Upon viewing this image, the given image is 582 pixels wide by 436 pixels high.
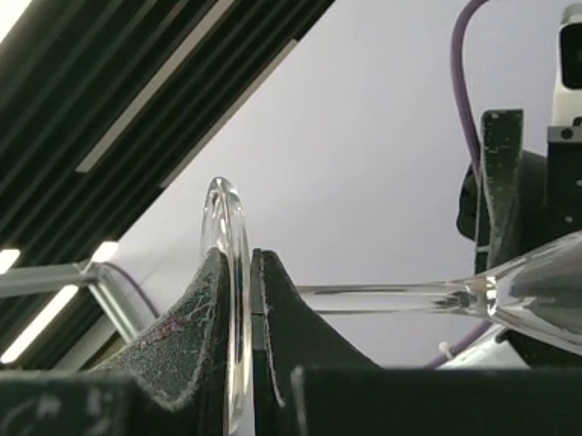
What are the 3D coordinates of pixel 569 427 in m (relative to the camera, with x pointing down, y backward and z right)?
(0.011, -0.034, 0.015)

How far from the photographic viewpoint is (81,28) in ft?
6.743

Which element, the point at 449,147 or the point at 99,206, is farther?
the point at 99,206

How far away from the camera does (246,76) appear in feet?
9.917

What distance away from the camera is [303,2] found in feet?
9.297

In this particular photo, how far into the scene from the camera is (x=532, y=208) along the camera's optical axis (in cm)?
32.7

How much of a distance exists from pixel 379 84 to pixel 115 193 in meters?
2.397

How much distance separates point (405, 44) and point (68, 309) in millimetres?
3484

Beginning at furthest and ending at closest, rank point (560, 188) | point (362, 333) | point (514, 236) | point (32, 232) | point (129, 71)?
point (32, 232)
point (129, 71)
point (362, 333)
point (560, 188)
point (514, 236)

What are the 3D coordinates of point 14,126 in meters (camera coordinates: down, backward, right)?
(-0.351, -2.210, -1.062)

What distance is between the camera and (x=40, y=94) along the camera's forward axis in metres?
2.174

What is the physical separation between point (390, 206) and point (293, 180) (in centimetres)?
16.1

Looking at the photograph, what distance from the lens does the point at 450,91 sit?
0.847 metres

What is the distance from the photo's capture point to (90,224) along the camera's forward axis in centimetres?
312.0

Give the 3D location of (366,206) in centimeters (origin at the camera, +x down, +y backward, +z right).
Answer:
(-1.8, -89.2, 11.1)

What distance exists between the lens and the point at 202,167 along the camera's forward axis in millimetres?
1012

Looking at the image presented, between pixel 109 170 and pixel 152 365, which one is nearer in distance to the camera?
pixel 152 365

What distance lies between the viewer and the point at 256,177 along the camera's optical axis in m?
0.968

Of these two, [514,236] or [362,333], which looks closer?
[514,236]

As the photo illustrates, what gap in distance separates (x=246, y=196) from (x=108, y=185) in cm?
215.8

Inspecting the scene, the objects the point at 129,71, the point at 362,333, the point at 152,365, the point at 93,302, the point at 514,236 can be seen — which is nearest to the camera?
the point at 152,365

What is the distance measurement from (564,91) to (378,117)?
22.03 inches

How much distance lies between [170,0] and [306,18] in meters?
0.925
